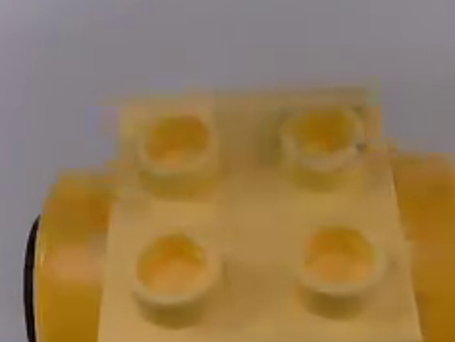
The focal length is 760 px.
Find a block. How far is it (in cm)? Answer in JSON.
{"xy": [259, 308], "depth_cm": 8.0}
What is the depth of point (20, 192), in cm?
14.0
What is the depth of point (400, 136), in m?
0.148
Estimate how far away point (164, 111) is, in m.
0.094
